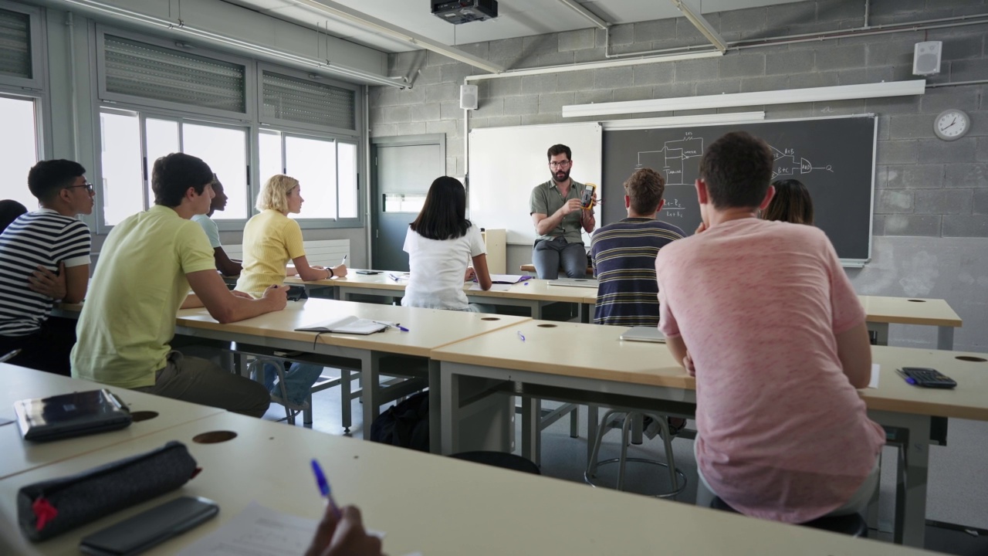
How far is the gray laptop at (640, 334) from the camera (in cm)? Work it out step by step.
Edge pixels: (619, 336), (665, 339)
Actual size parallel to the image plane ≈ 15.4 cm
Size in pixels = √((665 - 619)² + (339 - 336)²) = 46 px
Focal length ≈ 660 px
Depth = focal length × actual size / size in pixels = 660 × 15.4 / 46 = 221.0 cm
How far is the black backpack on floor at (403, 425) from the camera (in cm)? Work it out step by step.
Edge pixels: (424, 391), (424, 452)
Actual size parallel to the image plane ≈ 21.3 cm
Size in pixels = 452 - 391 = 61 px
Depth = focal length × actual size / size in pixels = 660 × 21.3 / 61 = 230.5 cm
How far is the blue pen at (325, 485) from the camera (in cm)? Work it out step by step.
Edge pixels: (314, 458), (334, 510)
Actual size parallel to the image plane ≈ 5.2 cm
Size in pixels = √((334 - 314)² + (510 - 458)²) = 56 px
Depth = focal length × actual size / size in pixels = 660 × 5.2 / 56 = 61.3 cm
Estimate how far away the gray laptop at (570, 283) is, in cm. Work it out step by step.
Edge pixels: (547, 281), (598, 283)
Actual size parallel to the image plane ≈ 31.3 cm
Size in pixels = √((598 - 547)² + (283 - 281)²) = 51 px
Depth = focal length × actual size / size in pixels = 660 × 31.3 / 51 = 405.1 cm
